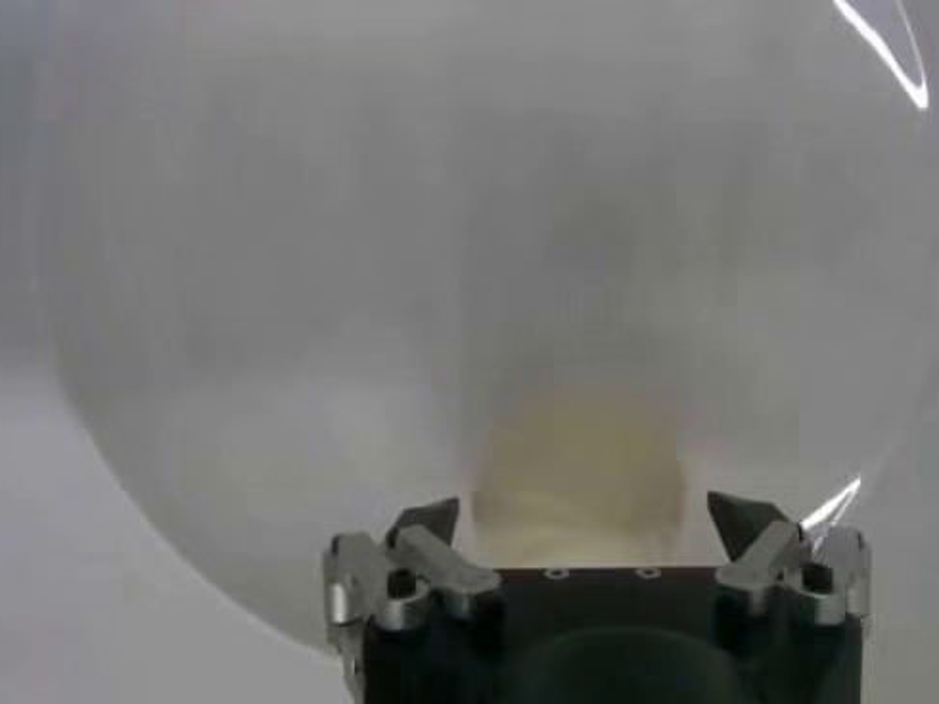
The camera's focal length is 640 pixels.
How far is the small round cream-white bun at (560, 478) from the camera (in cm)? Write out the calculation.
Real size ≈ 8.5 cm
Edge pixels: (478, 481), (683, 474)
Size in pixels = sqrt((683 - 478)^2 + (481 - 474)^2) = 205 px
Distance from the camera = focal length * real size / size in pixels = 640 * 8.5 / 205 = 26.5 cm
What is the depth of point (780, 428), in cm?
27.4
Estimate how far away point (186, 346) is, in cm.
20.6
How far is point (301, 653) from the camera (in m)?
0.233
